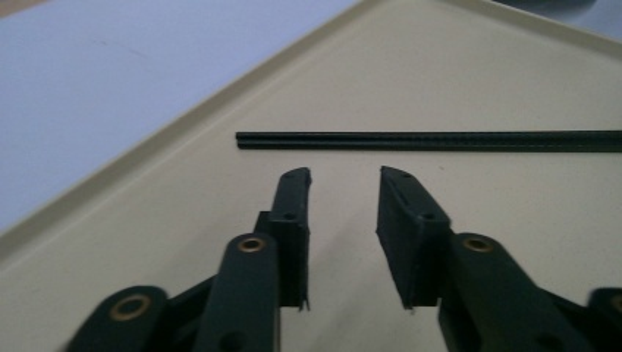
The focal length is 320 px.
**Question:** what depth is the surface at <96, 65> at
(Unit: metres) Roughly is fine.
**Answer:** 0.23 m or so.

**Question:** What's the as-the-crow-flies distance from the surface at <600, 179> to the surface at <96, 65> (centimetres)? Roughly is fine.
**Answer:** It's about 32 cm.

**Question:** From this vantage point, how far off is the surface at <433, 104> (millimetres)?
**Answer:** Close to 194 mm.

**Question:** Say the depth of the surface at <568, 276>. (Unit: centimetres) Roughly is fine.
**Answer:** Approximately 13 cm.

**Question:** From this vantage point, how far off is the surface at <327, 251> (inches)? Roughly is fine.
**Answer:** The depth is 6 in.

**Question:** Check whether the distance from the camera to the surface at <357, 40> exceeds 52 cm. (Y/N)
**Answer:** N.

